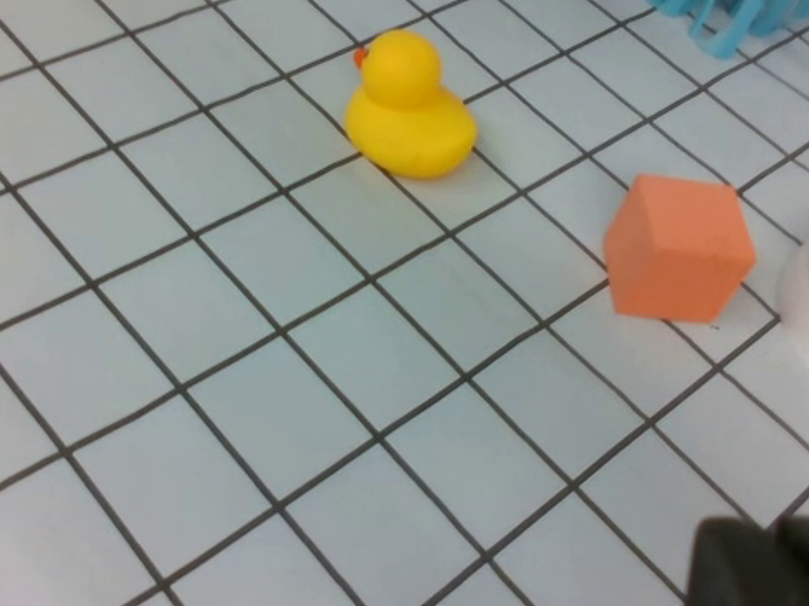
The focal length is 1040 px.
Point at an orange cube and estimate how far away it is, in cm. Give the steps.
Location: (681, 255)
Opposite edges: (605, 241), (754, 257)
Size in pixels = √((754 - 605)² + (257 - 241)²) = 150 px
Physical size ≈ 5.4 cm
Distance from the camera = focal length · physical size / size in pixels = 1040 · 5.4 / 150 = 37.4 cm
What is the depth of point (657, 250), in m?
0.355
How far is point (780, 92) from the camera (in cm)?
48.7
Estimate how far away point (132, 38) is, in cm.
42.1
